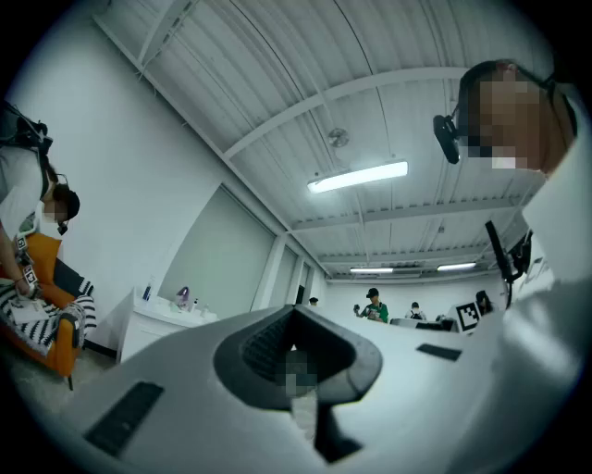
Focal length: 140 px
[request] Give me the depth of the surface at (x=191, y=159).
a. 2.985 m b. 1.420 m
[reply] b. 1.420 m
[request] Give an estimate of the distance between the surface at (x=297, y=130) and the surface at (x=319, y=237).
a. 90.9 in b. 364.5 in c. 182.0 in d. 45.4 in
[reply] a. 90.9 in
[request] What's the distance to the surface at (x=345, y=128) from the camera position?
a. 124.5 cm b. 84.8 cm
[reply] a. 124.5 cm
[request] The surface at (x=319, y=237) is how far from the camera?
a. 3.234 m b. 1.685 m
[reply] a. 3.234 m
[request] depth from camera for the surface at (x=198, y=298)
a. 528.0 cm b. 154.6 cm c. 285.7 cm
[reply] b. 154.6 cm
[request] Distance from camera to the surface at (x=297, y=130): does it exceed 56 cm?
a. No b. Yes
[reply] b. Yes
